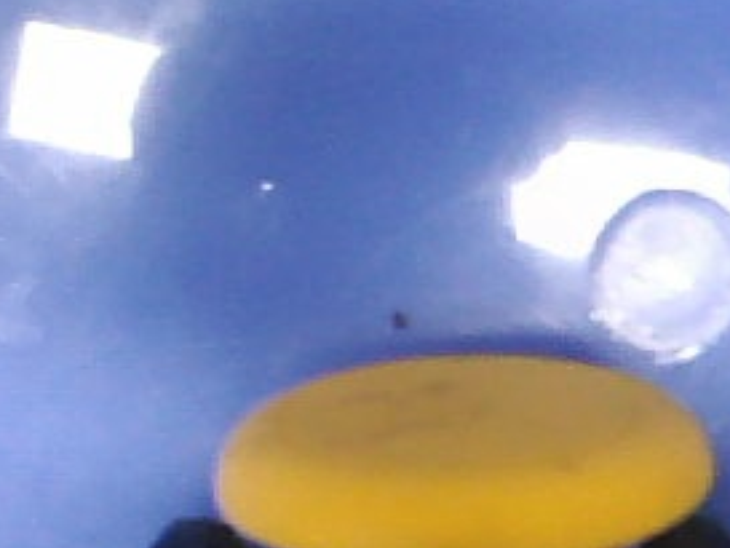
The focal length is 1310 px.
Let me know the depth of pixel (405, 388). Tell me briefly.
The estimated depth of pixel (405, 388) from the camera is 4.8 in.
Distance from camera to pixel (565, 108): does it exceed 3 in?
Yes.
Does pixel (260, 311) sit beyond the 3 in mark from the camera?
Yes.
